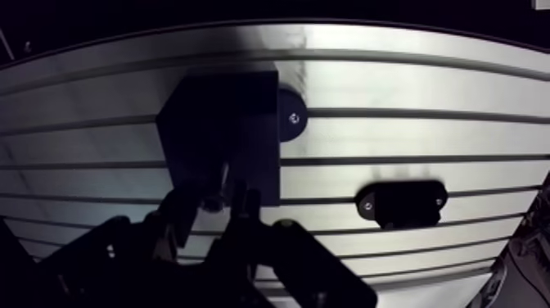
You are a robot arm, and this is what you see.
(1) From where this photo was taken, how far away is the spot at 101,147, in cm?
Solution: Around 27.7 centimeters
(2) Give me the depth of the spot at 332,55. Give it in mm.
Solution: Around 227 millimeters
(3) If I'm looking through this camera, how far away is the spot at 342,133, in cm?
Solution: Around 26.5 centimeters
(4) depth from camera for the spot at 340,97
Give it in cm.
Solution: Around 24.3 centimeters
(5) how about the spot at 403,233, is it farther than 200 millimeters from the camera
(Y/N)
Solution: Y
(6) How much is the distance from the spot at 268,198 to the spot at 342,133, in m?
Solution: Around 0.094 meters
